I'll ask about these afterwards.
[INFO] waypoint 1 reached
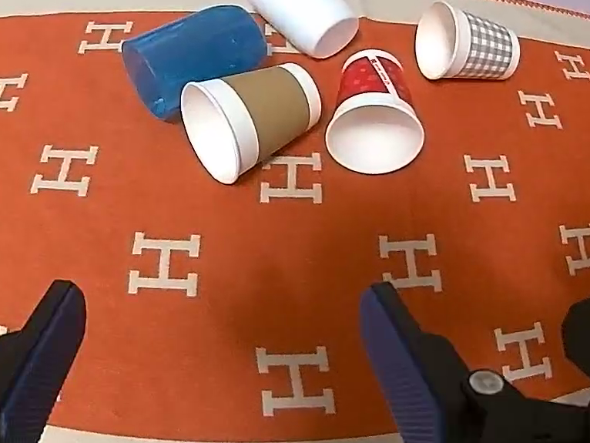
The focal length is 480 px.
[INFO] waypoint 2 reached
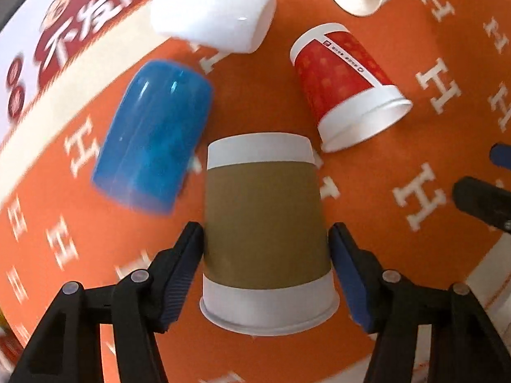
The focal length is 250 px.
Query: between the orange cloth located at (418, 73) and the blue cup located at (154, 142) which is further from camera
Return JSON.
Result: {"estimate": "orange cloth"}
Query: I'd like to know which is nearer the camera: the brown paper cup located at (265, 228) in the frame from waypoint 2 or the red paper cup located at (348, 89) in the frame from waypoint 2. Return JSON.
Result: {"estimate": "brown paper cup"}
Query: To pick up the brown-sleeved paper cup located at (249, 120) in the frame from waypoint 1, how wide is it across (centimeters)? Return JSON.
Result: {"estimate_cm": 6.4}
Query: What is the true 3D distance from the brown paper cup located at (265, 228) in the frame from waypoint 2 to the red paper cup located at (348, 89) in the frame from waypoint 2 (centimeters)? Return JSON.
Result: {"estimate_cm": 9.9}
